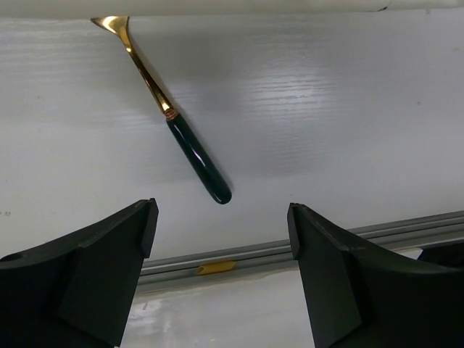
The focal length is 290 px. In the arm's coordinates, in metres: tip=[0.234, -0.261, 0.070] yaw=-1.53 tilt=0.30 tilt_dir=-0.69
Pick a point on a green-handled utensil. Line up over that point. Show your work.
Green-handled utensil: at (201, 163)
Where the gripper would land: (207, 151)
Error right in the picture ≈ -0.004 m
Error up in the picture ≈ -0.008 m
Picture right, in the arm's axes = (cos(yaw), sin(yaw)) = (cos(-1.53), sin(-1.53)) = (0.041, -0.999)
Picture up, in the arm's axes = (-sin(yaw), cos(yaw)) = (0.999, 0.041)
Move = error right × picture right + error up × picture up = -0.004 × (0.041, -0.999) + (-0.008) × (0.999, 0.041) = (-0.008, 0.004) m
New position = tip + move = (0.234, -0.261) + (-0.008, 0.004) = (0.226, -0.257) m
Distance to move = √((-0.008)² + 0.004²) = 0.009 m
Lined up before the move (within 0.02 m)? 0.009 < 0.02, so yes
